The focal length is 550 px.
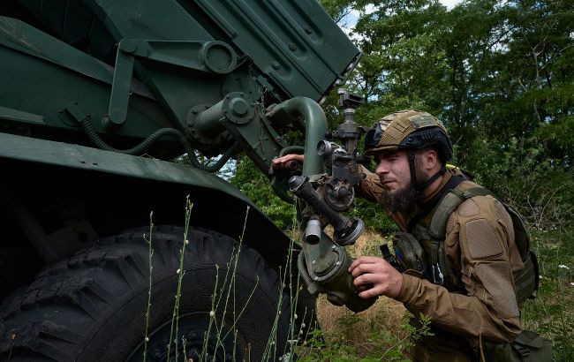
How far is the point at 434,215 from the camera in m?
2.85

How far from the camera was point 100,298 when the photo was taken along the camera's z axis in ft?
7.18

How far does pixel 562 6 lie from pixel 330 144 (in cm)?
2095

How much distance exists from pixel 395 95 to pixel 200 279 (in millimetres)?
17102

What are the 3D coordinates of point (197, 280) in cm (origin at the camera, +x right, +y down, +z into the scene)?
(-40, 45, 249)

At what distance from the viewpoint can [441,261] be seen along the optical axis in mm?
2791

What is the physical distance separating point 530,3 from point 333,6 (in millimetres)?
7415

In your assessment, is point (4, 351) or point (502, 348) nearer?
point (4, 351)

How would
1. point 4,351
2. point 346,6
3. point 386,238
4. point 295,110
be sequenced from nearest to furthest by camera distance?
point 4,351 → point 295,110 → point 386,238 → point 346,6

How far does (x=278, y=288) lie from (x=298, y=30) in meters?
1.82

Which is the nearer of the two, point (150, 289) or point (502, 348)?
point (150, 289)

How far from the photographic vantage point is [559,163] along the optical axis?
787 inches

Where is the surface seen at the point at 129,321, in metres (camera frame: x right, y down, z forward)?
(-0.64, 0.57, 2.24)

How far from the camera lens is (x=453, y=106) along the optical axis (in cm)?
2392

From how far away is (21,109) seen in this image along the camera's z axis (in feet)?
9.40

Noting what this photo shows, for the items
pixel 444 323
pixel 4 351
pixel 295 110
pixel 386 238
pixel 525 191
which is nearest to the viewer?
pixel 4 351

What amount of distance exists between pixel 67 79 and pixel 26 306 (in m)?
1.39

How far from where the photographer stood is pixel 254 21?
3605 millimetres

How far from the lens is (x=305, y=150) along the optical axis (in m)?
2.88

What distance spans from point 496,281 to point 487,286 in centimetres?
5

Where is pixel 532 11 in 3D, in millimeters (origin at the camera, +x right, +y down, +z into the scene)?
(9198, -6348, 20688)

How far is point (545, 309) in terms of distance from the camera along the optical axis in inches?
139

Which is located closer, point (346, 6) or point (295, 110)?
point (295, 110)
